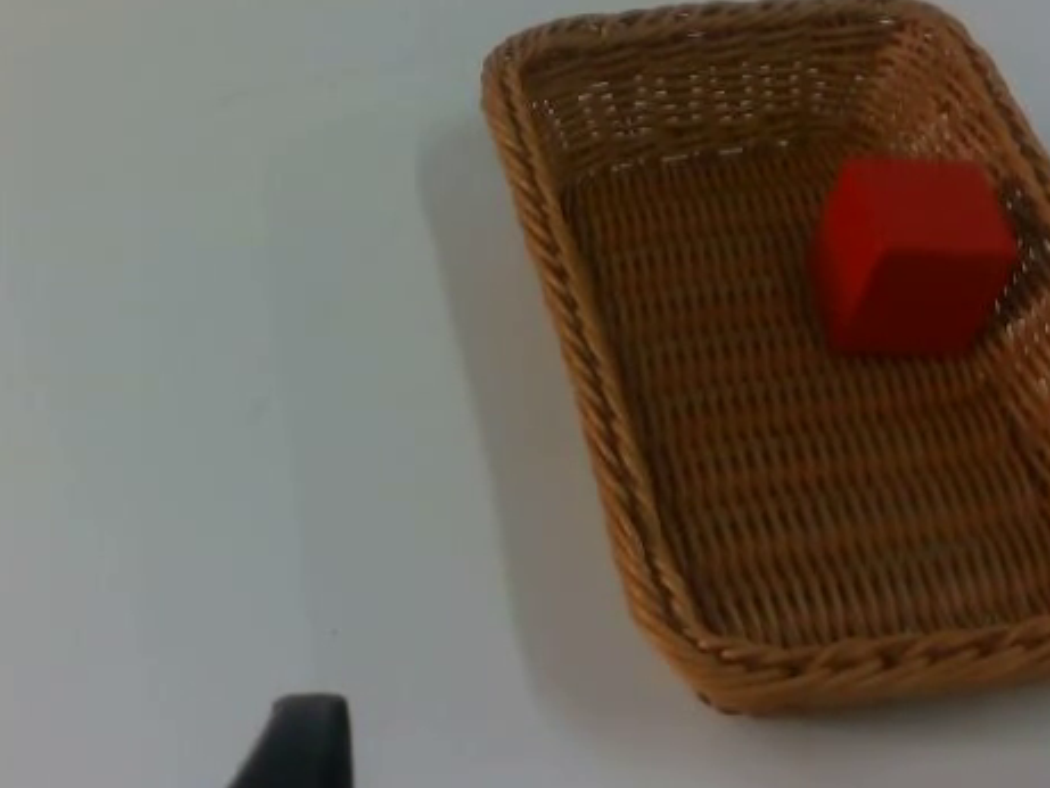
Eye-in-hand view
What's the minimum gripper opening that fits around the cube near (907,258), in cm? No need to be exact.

about 7 cm

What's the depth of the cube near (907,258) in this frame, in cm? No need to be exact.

about 47 cm

